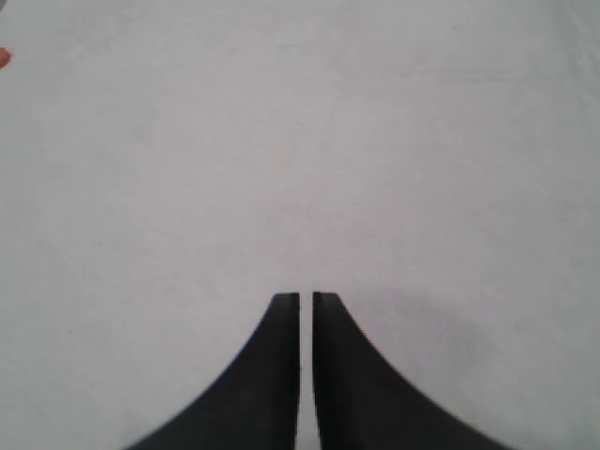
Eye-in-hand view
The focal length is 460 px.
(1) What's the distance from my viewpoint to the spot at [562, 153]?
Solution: Approximately 256 mm.
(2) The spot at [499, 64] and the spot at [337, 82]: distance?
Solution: I'd say 103 mm.
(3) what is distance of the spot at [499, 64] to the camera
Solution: Close to 298 mm.
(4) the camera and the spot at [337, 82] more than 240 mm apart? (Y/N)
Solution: Y.
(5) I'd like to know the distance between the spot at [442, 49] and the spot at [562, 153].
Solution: Straight line: 106 mm.
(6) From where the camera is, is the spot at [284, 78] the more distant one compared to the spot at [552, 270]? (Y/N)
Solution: Y.
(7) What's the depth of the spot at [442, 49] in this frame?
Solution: The camera is 312 mm from the spot at [442, 49].
